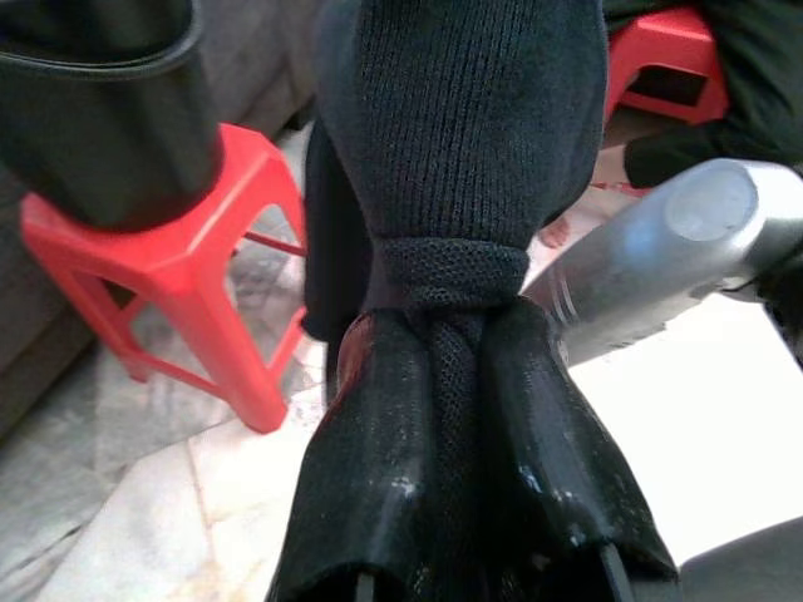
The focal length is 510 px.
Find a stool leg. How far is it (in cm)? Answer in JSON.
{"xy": [202, 314], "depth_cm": 65.3}
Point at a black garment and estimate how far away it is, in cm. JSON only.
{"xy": [757, 31], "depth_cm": 81.4}
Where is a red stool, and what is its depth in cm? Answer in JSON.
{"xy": [171, 264], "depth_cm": 59.9}
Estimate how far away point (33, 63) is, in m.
0.404
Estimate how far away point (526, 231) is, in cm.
8.3
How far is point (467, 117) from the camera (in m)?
0.079
